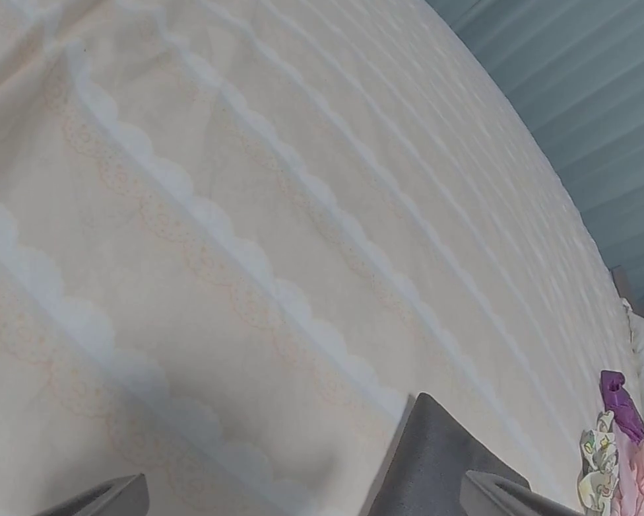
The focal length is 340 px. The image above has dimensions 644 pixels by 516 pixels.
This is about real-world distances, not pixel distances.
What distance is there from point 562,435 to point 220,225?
43.6cm

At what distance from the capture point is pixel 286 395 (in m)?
0.15

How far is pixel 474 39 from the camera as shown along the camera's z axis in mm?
1155

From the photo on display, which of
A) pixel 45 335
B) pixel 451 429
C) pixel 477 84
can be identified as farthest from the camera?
pixel 477 84

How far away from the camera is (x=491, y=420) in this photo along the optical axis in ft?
0.79

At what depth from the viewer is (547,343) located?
1.239ft

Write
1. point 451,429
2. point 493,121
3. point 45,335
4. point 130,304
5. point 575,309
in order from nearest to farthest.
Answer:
1. point 45,335
2. point 130,304
3. point 451,429
4. point 575,309
5. point 493,121

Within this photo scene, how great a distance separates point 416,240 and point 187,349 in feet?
0.64

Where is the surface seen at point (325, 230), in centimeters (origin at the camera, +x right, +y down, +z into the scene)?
(0.2, -1.7, 20.9)

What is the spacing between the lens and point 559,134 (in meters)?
1.19

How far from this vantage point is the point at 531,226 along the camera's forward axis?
51.0 cm

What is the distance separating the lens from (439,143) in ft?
1.28

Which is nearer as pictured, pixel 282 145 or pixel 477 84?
pixel 282 145

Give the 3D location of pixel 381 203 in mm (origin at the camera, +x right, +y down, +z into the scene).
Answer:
(44, -41, 257)

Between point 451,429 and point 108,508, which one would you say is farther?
point 451,429

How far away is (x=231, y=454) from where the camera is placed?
0.12m

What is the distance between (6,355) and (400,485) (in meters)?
0.18

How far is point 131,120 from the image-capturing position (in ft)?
0.52

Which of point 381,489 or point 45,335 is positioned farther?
point 381,489

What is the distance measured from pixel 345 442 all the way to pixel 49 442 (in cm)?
13.1

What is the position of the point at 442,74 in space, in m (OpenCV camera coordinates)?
(0.209, -0.322, 0.557)

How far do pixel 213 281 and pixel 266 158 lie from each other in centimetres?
8.9

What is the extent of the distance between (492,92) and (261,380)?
0.97 m
